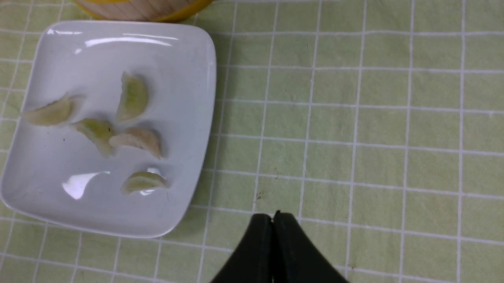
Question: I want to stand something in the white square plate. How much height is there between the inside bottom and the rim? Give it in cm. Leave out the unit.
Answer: 1.7

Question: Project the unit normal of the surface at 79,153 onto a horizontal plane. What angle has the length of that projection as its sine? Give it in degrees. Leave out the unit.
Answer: 1

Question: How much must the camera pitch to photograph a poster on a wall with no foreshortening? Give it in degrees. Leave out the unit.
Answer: 72

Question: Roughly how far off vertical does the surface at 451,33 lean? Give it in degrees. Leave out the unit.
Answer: 90

